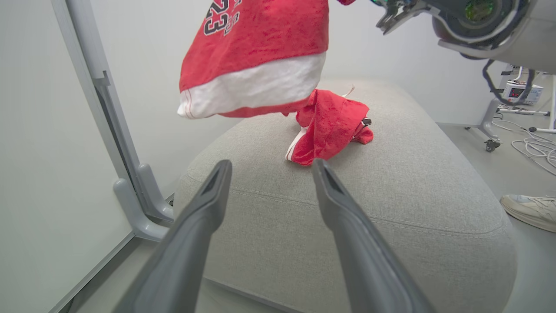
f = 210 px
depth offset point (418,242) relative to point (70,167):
-6.6 inches
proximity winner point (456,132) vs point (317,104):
Point (317,104)
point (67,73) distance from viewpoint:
15.8 inches
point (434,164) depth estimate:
13.1 inches
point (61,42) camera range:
15.0 inches
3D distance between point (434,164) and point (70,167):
27.3 inches
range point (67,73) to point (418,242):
26.3 inches
